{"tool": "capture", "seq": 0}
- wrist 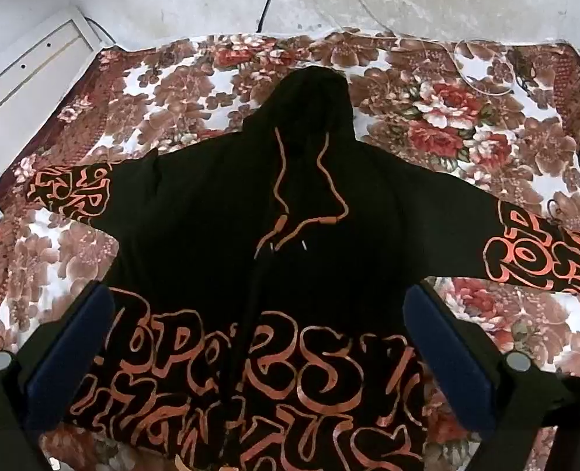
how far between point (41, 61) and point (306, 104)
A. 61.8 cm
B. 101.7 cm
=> B
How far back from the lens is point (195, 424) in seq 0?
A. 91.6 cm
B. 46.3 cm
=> B
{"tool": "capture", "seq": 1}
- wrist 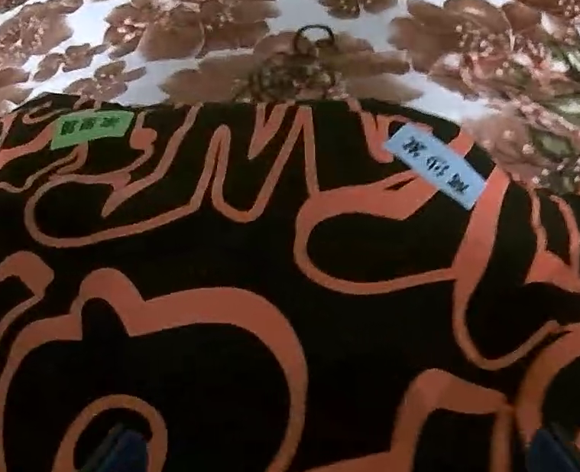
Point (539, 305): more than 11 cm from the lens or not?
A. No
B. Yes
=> B
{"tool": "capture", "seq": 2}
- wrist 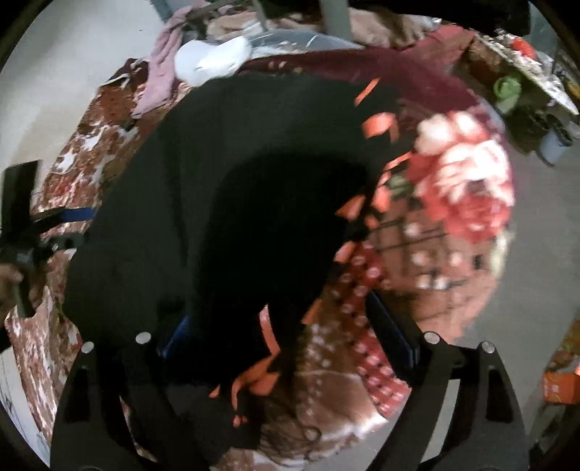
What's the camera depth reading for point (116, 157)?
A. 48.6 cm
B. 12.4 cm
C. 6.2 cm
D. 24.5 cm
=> A
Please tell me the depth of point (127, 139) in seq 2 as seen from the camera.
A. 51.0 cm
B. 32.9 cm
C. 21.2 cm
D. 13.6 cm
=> A
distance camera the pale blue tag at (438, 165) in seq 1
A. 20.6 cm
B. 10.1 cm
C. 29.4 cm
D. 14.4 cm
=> A
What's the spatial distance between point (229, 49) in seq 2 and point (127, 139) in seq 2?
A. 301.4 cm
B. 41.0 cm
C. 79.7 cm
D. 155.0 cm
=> B
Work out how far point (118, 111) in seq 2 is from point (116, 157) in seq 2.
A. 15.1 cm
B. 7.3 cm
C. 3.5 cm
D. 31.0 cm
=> D
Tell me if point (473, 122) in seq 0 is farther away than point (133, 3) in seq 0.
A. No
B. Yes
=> A
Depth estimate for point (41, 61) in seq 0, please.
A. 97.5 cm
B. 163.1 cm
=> A
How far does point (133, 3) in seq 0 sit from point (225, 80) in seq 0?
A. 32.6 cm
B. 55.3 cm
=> B
